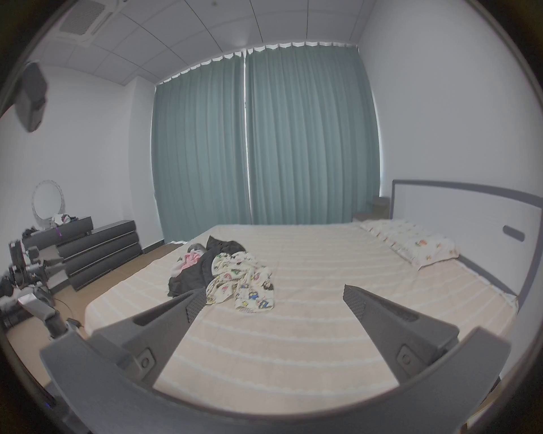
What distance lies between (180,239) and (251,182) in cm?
151.6

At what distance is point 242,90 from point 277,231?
1.82m

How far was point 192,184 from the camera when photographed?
6.227 feet

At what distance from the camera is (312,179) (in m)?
1.65

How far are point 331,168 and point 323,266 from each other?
1.28m

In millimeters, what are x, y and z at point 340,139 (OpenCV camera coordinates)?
(820, -915, 1499)

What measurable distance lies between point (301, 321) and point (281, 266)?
359 millimetres

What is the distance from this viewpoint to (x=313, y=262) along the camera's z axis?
75.9cm

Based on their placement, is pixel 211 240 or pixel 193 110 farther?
pixel 193 110

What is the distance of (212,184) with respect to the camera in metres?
1.85

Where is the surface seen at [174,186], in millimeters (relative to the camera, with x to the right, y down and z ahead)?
(-1463, -470, 1952)

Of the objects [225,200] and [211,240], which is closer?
[211,240]

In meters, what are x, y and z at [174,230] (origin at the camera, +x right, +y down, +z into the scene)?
(-1.571, 0.224, 2.126)

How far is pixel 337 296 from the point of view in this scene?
47.9cm

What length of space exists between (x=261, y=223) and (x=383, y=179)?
63.09 inches

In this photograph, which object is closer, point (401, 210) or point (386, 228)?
point (386, 228)

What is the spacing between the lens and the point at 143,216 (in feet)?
6.00

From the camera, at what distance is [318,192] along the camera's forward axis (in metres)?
1.67

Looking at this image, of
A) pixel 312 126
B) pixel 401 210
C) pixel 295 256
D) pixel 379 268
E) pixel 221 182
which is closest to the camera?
pixel 379 268

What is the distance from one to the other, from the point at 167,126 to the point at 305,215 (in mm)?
2475

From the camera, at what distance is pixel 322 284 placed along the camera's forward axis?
57.4 centimetres

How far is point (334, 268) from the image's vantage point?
682mm

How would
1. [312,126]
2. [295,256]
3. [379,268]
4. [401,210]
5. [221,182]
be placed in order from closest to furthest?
[379,268], [295,256], [401,210], [312,126], [221,182]
